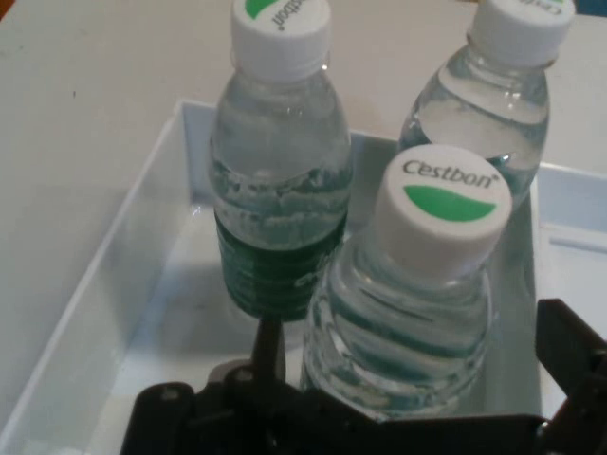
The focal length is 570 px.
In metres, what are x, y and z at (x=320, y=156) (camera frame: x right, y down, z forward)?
(0.006, -0.026, 0.209)

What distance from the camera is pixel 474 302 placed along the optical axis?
155 mm

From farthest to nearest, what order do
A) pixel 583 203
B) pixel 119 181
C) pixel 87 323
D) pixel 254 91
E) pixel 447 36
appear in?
pixel 447 36 → pixel 119 181 → pixel 583 203 → pixel 87 323 → pixel 254 91

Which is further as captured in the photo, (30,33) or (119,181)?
(30,33)

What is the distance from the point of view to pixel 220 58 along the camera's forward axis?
1.508 ft

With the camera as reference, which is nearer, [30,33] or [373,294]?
[373,294]

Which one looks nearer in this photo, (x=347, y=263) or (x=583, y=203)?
(x=347, y=263)

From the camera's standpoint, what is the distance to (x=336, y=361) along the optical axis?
0.574 feet

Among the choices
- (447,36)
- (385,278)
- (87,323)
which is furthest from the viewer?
(447,36)

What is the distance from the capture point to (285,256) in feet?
0.781

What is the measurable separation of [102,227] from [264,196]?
0.580 ft

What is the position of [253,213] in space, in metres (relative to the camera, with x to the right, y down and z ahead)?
(-0.019, -0.005, 0.220)

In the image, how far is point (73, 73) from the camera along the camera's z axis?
17.16 inches

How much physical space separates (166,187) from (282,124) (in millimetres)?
135

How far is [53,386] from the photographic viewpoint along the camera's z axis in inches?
9.09

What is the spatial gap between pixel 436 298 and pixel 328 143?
81 mm

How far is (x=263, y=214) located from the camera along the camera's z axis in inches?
8.64

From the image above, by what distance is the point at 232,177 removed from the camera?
8.40 inches

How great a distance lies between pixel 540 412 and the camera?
223 mm

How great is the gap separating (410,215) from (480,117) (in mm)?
104

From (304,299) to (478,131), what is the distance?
10.8cm

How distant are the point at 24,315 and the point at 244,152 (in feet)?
0.610

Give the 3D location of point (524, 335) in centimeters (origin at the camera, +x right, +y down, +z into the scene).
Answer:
(9.7, 4.8, 25.5)
